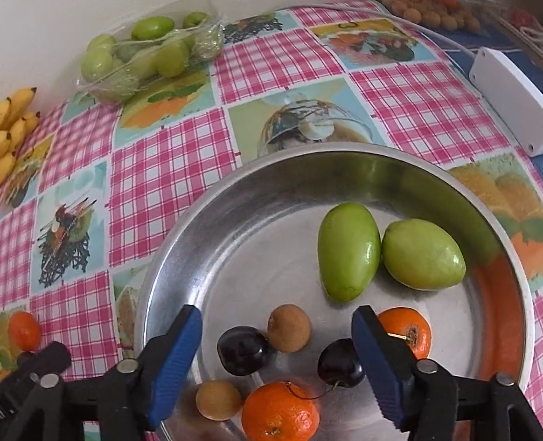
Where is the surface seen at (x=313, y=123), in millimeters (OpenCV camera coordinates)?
(35, -81, 228)

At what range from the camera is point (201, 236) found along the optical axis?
0.176 metres

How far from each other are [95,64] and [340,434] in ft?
1.346

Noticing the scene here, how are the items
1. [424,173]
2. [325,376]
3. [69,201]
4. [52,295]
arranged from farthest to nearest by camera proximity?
[69,201] → [52,295] → [424,173] → [325,376]

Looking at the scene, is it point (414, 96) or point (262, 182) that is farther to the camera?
point (414, 96)

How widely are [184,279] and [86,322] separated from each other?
109mm

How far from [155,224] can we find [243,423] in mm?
158

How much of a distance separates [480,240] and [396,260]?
6.3 cm

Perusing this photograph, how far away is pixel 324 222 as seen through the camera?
0.527ft

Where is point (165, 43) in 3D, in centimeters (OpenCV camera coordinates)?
(-11.5, -19.6, 25.6)

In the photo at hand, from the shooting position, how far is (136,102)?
11.47 inches

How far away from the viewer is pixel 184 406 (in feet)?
0.453

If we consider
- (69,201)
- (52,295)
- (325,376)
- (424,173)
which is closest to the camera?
(325,376)

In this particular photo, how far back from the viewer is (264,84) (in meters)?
0.257

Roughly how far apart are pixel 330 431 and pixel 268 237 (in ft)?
0.431

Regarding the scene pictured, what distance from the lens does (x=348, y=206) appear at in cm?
15.8

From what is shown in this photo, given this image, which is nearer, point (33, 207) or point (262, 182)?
point (262, 182)

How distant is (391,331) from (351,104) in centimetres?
18.9

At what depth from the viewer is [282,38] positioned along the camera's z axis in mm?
302

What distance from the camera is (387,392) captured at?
0.068 m

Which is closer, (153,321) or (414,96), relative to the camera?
(153,321)

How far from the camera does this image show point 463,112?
0.697 feet

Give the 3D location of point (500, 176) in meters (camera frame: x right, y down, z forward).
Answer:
(0.190, -0.039, 0.180)
